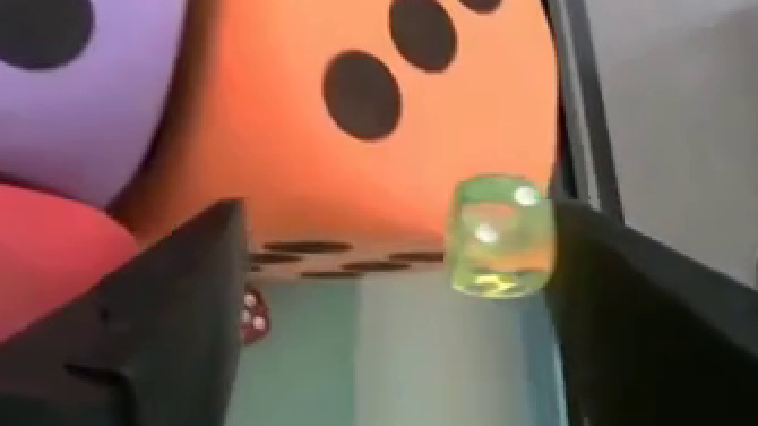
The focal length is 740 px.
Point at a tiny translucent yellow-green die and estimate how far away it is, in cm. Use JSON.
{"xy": [503, 243], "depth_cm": 9.6}
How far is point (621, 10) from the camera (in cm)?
172.5
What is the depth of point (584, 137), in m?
1.531
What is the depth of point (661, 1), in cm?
182.6
